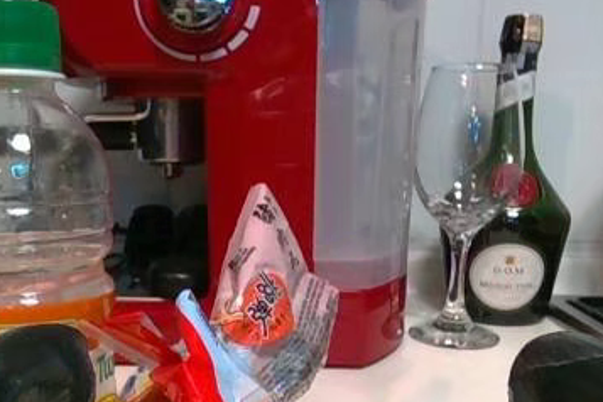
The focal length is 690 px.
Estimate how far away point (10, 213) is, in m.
0.206
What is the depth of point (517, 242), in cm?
54.9
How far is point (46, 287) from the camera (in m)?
0.211
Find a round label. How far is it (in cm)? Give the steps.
Pixel: (505, 269)
Edge pixels: (470, 277), (543, 277)
Size in pixels = 543 - 470 = 73 px
Real size ~ 5.8 cm
Distance = focal length * real size / size in pixels = 690 * 5.8 / 73 = 54.8 cm
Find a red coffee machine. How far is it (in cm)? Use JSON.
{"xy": [245, 41], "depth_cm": 41.8}
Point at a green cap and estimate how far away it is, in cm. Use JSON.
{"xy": [5, 32], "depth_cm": 20.1}
